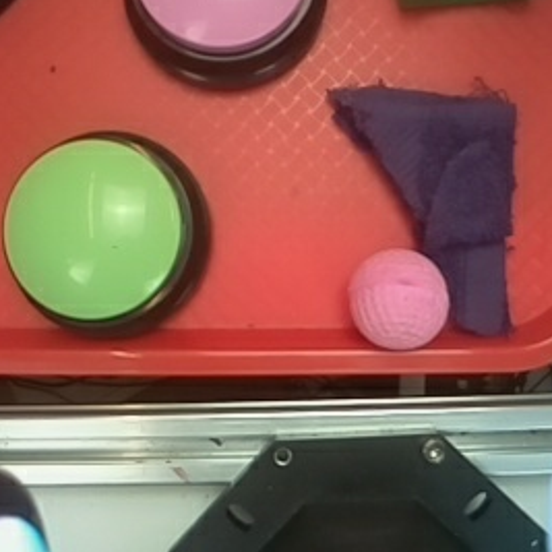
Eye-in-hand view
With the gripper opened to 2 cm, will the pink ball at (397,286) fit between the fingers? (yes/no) no
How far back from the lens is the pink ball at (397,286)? 26.4 cm
